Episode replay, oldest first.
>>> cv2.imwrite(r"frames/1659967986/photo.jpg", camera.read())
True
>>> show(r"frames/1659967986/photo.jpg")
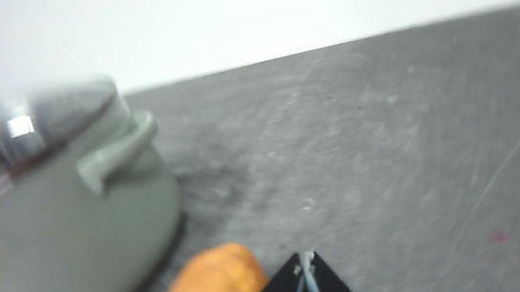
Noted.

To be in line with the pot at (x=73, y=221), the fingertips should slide 0.156 meters to the left.
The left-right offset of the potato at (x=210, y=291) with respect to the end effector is 0.055 meters to the left.
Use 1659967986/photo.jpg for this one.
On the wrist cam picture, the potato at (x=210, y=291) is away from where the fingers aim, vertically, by 0.078 meters down.
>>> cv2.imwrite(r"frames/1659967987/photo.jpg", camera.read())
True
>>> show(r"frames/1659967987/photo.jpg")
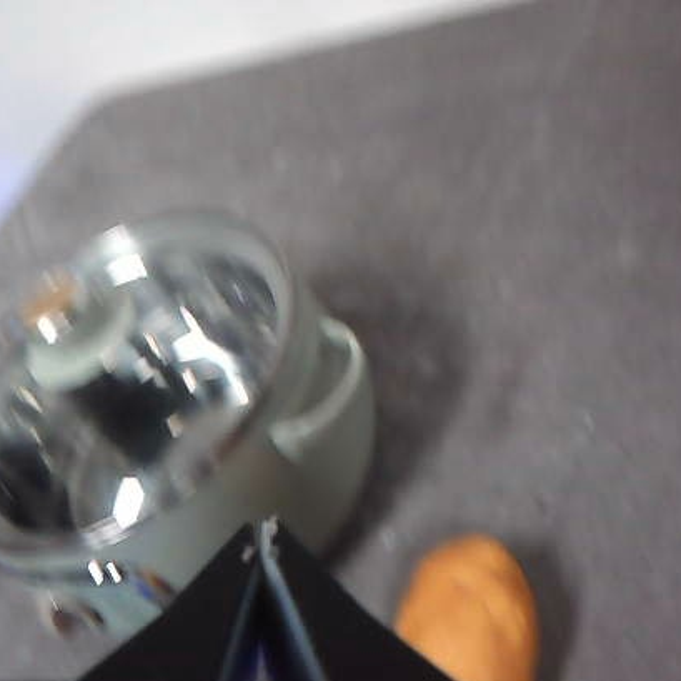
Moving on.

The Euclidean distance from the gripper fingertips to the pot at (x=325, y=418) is 0.229 meters.
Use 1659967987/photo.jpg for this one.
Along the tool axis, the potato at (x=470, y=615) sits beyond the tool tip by 0.167 meters.
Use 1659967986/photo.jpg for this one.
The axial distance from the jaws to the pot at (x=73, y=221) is 0.147 meters.
